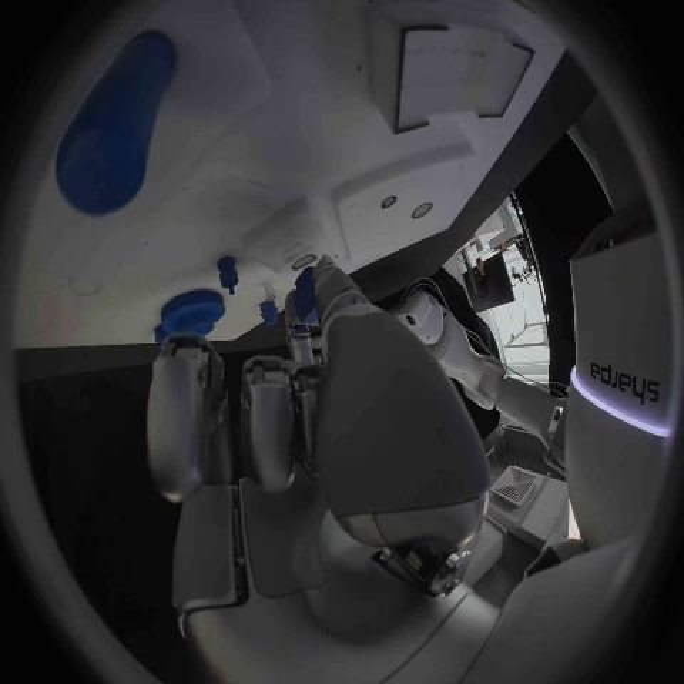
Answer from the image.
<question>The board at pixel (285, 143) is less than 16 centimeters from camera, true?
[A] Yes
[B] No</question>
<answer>A</answer>
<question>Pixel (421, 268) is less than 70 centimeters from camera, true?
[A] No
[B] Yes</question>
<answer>B</answer>
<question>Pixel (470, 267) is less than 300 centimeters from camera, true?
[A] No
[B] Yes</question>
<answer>B</answer>
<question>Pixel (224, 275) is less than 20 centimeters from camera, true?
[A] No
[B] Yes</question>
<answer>B</answer>
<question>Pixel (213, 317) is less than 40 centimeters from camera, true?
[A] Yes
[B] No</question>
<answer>A</answer>
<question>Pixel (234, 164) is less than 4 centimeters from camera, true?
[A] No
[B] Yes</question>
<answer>A</answer>
